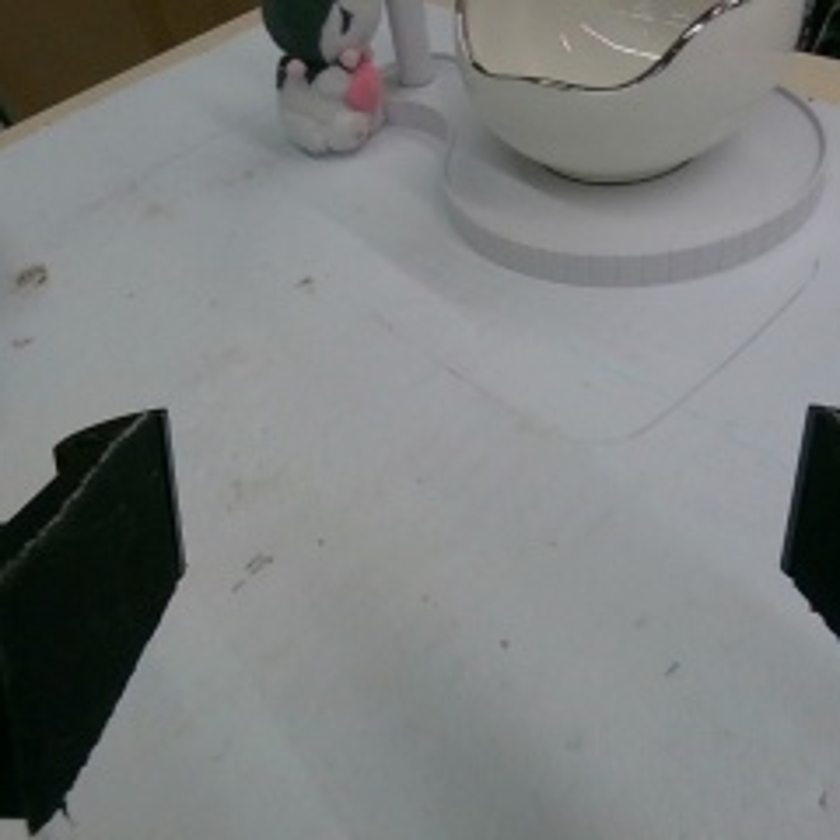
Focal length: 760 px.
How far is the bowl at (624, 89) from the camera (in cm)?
28.8
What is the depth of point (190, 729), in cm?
20.9
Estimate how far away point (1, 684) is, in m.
0.06
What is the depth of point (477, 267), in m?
0.32
